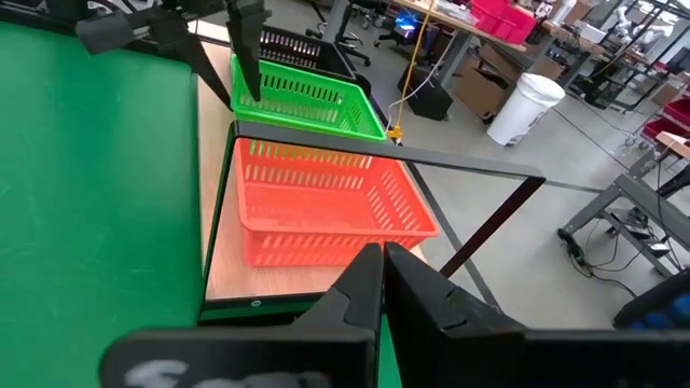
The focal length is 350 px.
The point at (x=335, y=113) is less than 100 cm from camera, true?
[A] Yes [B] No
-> [A] Yes
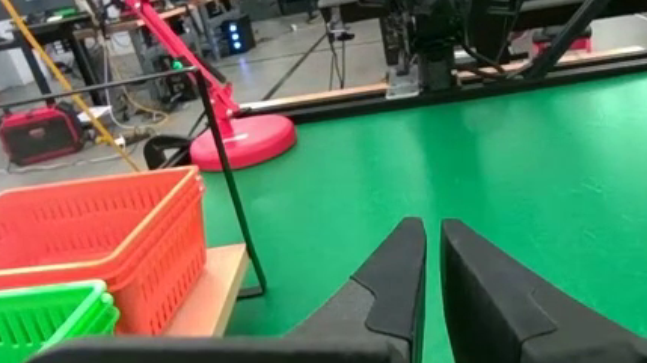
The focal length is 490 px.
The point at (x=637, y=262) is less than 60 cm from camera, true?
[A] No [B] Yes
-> [B] Yes
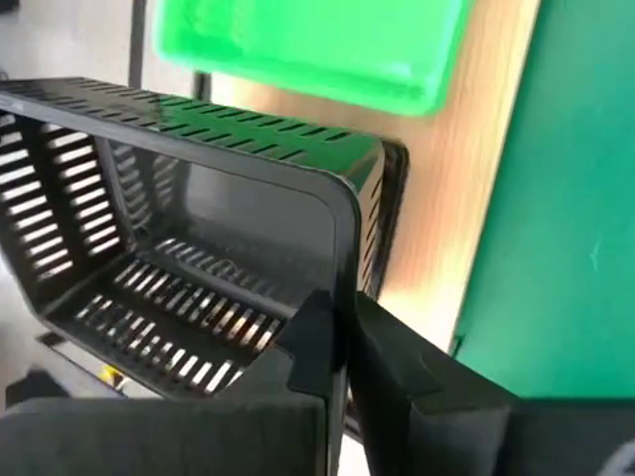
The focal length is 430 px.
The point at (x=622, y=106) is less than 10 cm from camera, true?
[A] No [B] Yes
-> [A] No
